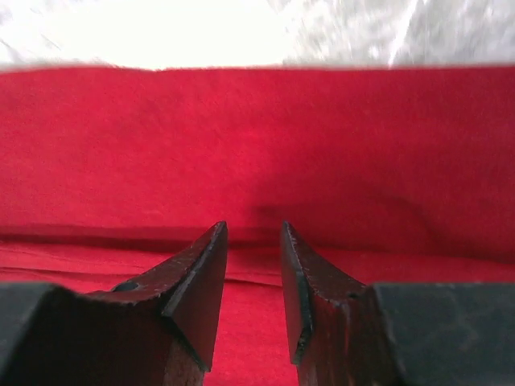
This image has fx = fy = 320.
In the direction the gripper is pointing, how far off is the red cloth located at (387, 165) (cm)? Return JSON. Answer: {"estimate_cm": 2.3}
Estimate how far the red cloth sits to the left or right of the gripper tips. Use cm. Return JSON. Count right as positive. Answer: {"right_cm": 6.3}
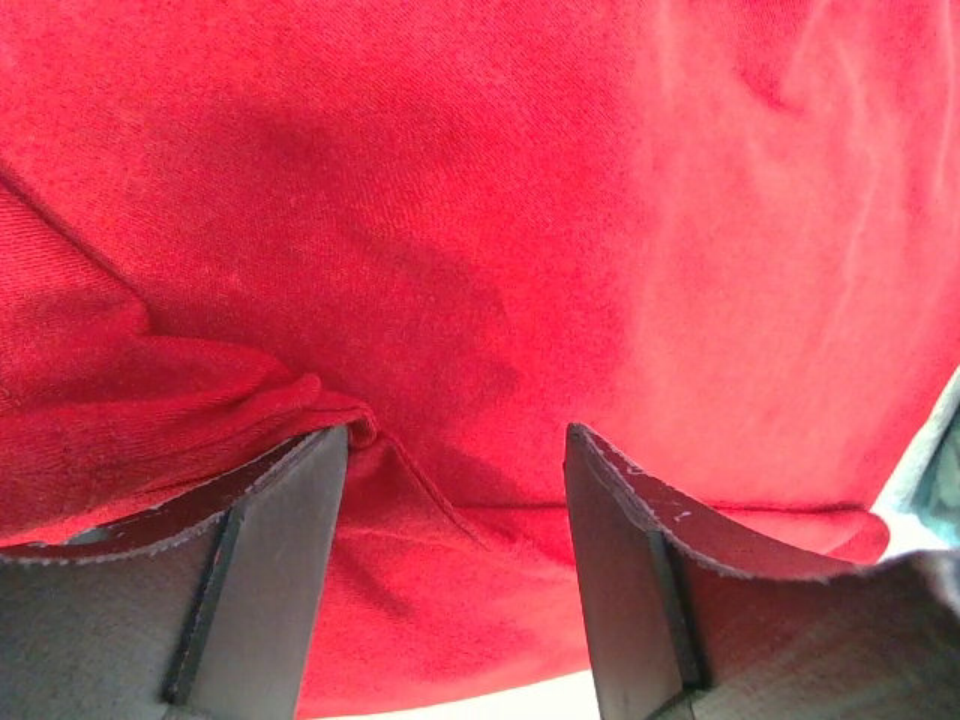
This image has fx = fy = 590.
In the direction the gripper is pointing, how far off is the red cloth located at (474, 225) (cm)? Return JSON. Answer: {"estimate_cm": 3.9}
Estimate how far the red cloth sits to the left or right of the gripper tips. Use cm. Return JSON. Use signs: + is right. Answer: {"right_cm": 0.5}
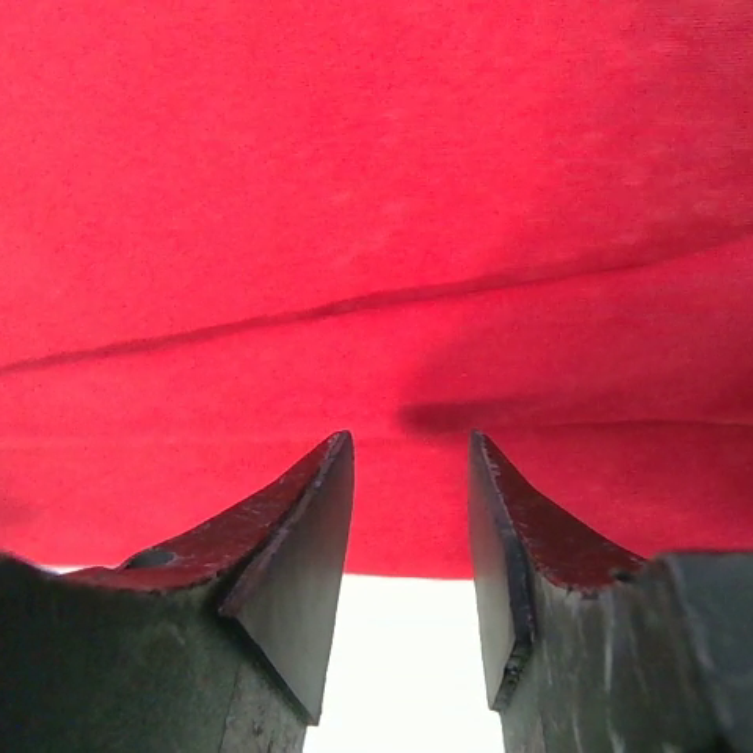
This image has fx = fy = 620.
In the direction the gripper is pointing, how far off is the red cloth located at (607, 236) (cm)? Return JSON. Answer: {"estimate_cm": 3.9}
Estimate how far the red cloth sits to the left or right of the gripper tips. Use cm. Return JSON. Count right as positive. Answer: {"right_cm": 4.8}
